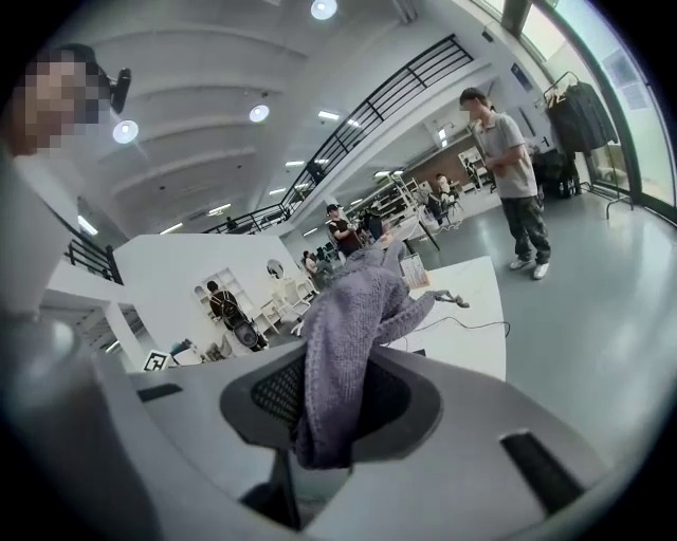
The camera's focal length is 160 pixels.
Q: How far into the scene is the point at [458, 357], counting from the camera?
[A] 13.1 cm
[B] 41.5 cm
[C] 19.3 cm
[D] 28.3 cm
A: D
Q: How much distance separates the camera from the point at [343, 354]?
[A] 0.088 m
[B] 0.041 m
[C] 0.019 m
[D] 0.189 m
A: A
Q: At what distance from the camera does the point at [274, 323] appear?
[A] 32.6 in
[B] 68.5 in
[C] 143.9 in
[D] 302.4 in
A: C
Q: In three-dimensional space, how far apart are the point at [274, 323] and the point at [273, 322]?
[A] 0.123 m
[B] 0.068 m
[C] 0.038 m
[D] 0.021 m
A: A
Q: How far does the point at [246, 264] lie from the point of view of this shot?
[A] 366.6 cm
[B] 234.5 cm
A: A
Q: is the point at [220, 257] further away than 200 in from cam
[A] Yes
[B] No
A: B
